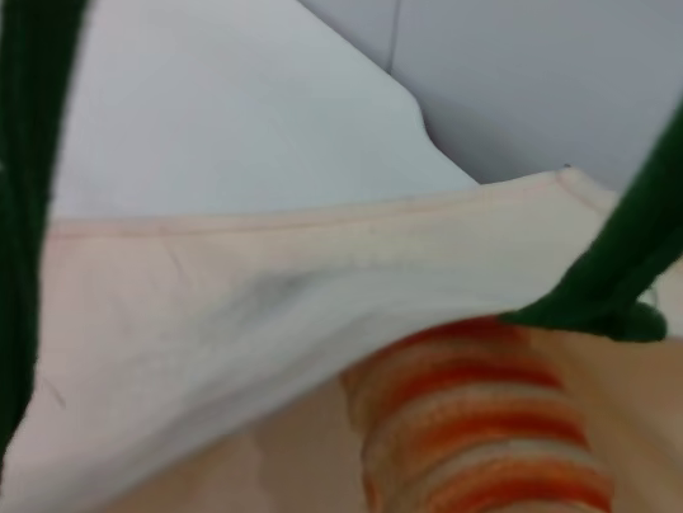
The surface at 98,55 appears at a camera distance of 54.4 centimetres.
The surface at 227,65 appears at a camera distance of 54.7 centimetres.
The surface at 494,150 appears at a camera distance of 50.8 centimetres.
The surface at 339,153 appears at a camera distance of 48.8 centimetres.
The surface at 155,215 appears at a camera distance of 43.5 centimetres.
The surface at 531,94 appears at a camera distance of 46.3 centimetres.
